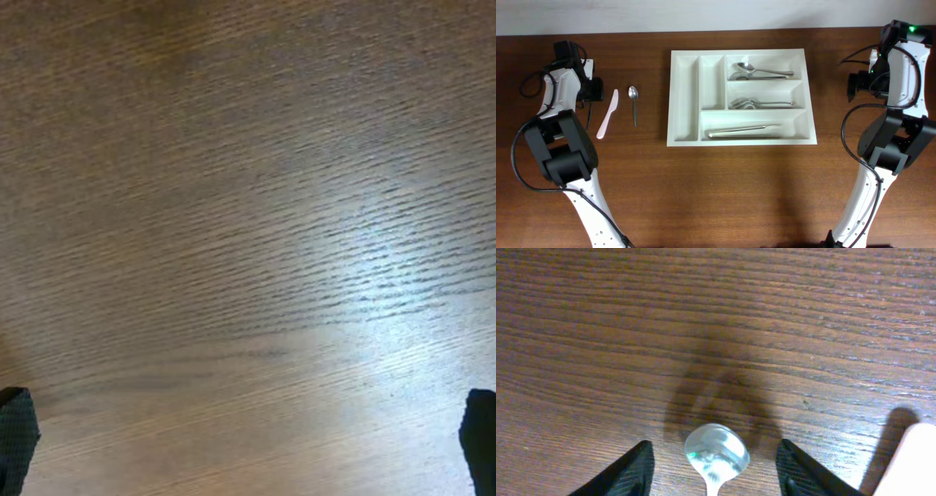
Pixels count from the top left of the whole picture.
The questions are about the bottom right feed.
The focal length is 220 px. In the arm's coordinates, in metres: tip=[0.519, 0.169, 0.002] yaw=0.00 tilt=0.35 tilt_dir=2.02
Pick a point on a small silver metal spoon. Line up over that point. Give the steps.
Small silver metal spoon: at (716, 450)
Spot straight below the gripper: (714, 451)
Error right in the picture ≈ 0.002 m
Error up in the picture ≈ 0.005 m
Picture right, in the arm's axes = (cos(yaw), sin(yaw)) = (cos(0.00), sin(0.00)) = (1.000, 0.000)
Picture up, in the arm's axes = (-sin(yaw), cos(yaw)) = (0.000, 1.000)
Move = error right × picture right + error up × picture up = 0.002 × (1.000, 0.000) + 0.005 × (0.000, 1.000) = (0.002, 0.005) m
Goal = tip + move = (0.519, 0.169) + (0.002, 0.005) = (0.521, 0.174) m
Length of the move = √(0.002² + 0.005²) = 0.005 m
Lined up already (within 0.02 m)? 0.005 < 0.02, so yes
